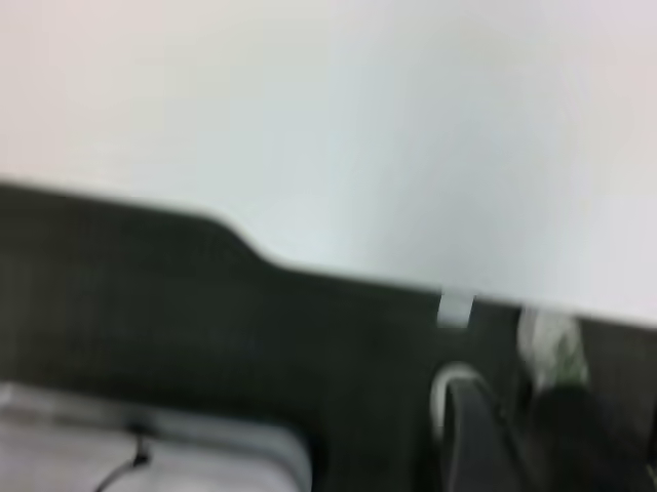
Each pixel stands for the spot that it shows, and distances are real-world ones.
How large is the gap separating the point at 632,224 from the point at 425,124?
6.03 inches

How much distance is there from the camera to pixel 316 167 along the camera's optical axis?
0.42 metres

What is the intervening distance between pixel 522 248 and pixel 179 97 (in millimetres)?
251

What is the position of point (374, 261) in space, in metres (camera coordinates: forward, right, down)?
(0.418, 0.034, 0.007)

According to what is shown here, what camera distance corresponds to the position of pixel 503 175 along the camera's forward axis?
1.381ft

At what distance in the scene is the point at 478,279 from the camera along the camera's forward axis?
41.7 centimetres

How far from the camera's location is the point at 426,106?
16.64 inches

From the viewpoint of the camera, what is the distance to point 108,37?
1.390ft

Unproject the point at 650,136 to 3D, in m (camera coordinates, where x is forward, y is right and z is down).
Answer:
(0.423, 0.220, -0.077)

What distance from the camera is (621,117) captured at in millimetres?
423

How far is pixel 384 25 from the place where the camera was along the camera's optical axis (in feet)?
1.39

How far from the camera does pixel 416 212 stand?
420 mm

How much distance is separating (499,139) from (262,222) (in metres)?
0.17

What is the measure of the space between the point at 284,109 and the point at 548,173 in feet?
0.60

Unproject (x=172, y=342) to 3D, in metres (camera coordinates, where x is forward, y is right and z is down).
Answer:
(0.667, -0.160, 0.098)

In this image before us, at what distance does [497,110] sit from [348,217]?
124mm

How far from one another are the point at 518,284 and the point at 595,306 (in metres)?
0.05

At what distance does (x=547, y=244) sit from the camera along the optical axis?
1.375ft
